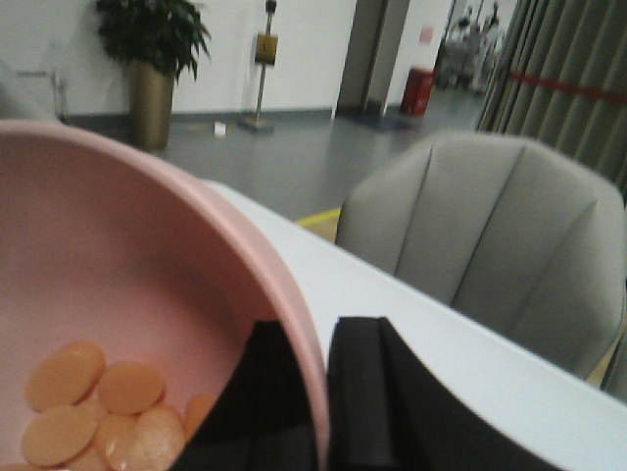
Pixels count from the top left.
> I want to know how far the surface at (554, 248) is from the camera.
798 mm
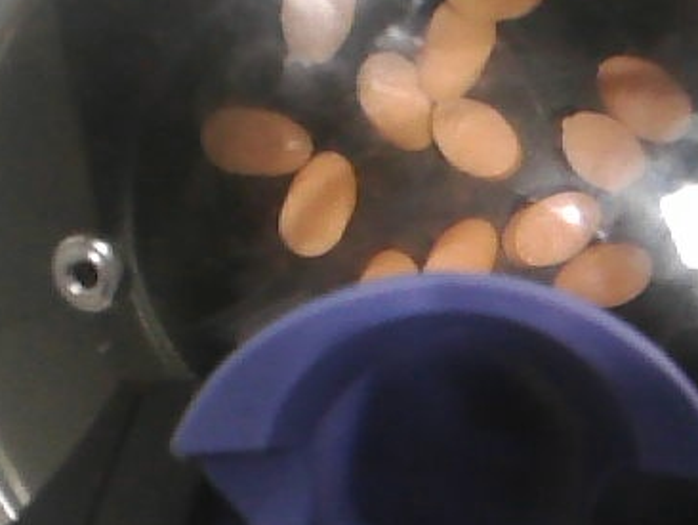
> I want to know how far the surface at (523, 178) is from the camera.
239 mm
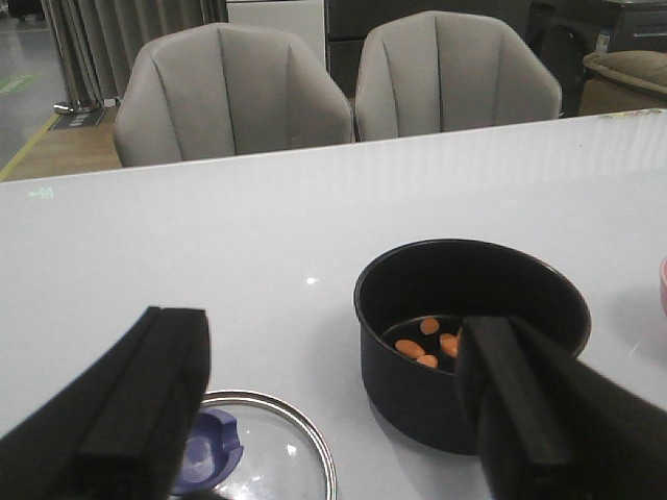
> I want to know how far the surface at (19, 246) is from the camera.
645 mm
